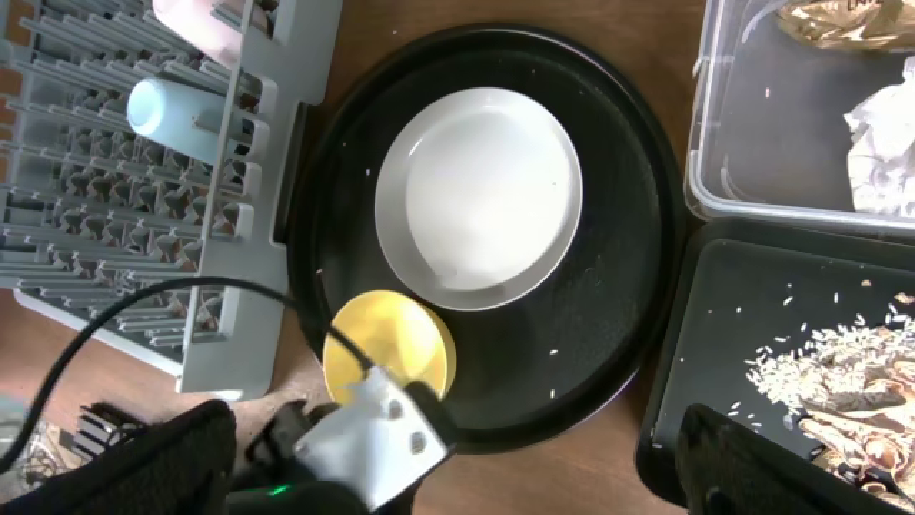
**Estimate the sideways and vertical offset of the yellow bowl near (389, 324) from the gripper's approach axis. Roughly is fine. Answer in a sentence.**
Aligning the claw with the yellow bowl near (389, 324) in gripper coordinates takes 2 inches to the left and 6 inches down.

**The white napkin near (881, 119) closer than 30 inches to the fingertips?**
Yes

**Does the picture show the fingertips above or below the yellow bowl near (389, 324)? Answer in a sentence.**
The fingertips appear below the yellow bowl near (389, 324) in the picture.

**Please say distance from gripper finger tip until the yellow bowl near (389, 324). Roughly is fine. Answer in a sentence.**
The fingertips are 13 inches from the yellow bowl near (389, 324).

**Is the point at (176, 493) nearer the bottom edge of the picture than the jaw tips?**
Yes.

